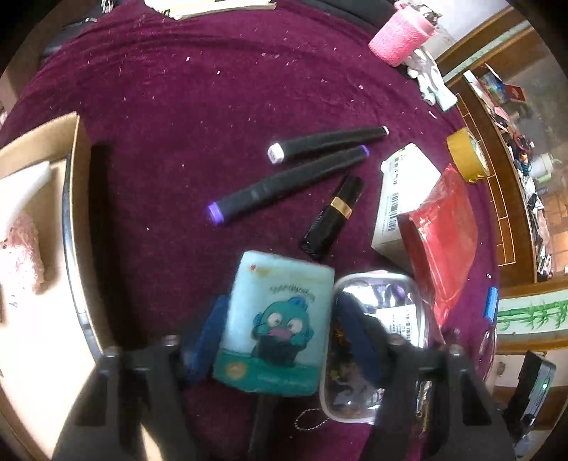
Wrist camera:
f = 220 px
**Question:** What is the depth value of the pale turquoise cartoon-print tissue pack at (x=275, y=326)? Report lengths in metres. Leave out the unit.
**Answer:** 0.098

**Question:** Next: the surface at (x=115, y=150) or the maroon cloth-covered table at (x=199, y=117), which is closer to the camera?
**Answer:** surface at (x=115, y=150)

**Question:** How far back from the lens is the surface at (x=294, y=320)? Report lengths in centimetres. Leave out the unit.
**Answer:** 10.0

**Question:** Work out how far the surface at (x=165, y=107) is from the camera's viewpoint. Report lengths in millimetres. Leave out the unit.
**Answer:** 133

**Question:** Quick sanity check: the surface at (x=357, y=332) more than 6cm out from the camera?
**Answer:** Yep

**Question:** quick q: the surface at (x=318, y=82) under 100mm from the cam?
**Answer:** Nope

